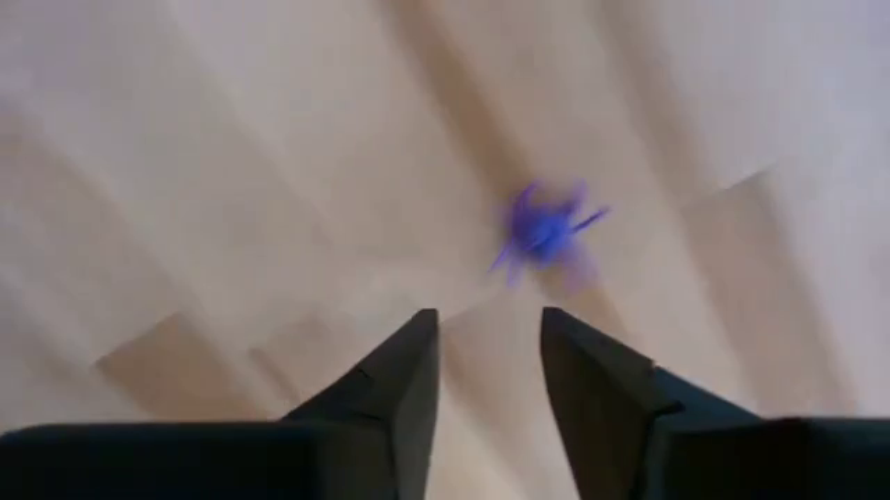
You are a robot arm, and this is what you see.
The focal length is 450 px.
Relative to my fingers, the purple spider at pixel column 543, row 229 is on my right.
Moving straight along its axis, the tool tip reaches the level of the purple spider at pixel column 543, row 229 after 0.027 metres.
